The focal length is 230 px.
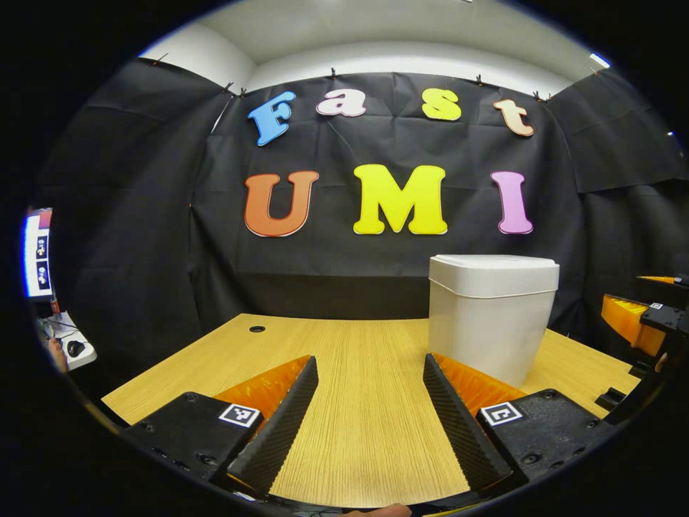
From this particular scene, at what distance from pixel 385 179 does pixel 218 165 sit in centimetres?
69.0

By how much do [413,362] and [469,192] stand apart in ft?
2.304

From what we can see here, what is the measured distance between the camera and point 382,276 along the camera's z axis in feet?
2.516

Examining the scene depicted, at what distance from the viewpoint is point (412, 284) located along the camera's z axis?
758mm

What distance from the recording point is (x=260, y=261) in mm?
788

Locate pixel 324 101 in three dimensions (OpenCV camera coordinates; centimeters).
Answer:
(-12.0, -80.8, 81.2)

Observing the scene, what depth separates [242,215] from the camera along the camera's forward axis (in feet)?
2.643

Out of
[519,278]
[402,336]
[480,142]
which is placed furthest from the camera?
[480,142]

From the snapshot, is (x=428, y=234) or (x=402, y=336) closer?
(x=402, y=336)

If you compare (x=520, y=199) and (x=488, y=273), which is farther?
(x=520, y=199)

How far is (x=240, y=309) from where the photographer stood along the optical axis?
796 millimetres

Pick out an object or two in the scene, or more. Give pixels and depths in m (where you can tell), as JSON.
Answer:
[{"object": "white desktop garbage bin", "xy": [491, 316], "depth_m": 0.241}, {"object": "lit screen", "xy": [37, 253]}, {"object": "wooden table", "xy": [348, 352], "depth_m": 0.515}]

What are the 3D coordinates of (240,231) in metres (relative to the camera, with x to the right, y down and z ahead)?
(-0.395, -0.115, 0.796)

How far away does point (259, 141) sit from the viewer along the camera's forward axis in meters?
0.808

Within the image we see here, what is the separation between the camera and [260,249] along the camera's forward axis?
792 millimetres

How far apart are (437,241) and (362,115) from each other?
69.6cm

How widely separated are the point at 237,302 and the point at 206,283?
157 mm

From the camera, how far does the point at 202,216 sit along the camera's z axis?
757mm
